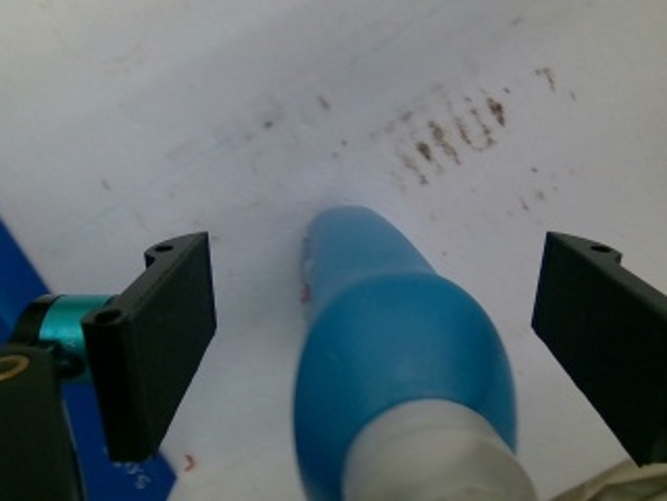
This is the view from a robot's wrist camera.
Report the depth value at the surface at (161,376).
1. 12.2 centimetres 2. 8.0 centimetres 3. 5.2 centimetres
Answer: 2
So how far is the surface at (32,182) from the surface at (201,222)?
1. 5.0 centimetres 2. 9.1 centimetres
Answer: 2
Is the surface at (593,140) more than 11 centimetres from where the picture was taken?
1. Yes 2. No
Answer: 1
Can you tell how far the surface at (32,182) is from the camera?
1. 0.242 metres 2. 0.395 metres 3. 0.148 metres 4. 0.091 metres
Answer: 1
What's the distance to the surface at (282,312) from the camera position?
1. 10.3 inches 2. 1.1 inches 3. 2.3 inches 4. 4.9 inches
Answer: 1
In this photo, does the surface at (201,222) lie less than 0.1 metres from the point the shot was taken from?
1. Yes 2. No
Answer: 2
